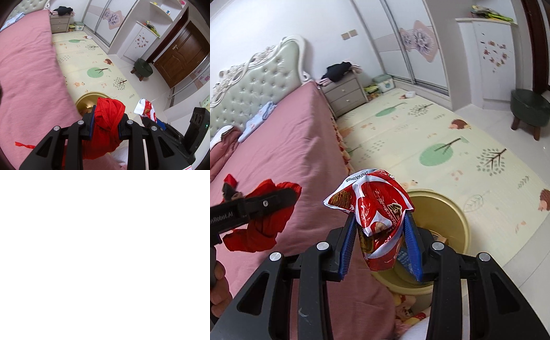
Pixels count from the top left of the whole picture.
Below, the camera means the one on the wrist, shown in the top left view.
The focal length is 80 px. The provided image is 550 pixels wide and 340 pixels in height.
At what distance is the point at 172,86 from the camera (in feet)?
5.657

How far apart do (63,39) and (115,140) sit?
1.483 m

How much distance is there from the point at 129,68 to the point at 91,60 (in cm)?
64.9

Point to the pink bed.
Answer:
[26, 73]

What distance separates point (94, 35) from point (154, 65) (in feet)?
5.977

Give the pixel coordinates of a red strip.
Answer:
(27, 146)

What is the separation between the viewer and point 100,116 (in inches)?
3.21

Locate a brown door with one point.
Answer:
[183, 55]

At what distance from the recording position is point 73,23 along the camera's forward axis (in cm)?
130.9

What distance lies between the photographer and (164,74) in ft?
5.965

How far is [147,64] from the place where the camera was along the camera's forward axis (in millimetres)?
1175

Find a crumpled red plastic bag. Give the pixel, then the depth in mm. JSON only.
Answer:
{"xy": [109, 117], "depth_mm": 79}

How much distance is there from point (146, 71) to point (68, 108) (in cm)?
117.5

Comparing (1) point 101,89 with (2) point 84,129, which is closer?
(2) point 84,129

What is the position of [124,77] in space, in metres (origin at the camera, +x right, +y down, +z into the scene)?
(0.268, -0.138, 1.091)

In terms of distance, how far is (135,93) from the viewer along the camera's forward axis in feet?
3.297

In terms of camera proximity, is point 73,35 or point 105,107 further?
point 73,35

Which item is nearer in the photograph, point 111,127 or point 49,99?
point 111,127

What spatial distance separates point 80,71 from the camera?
85.0 cm

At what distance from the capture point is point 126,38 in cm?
109.1

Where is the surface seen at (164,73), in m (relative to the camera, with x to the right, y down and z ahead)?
(1.676, -0.406, 1.821)

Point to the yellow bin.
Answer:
[84,101]
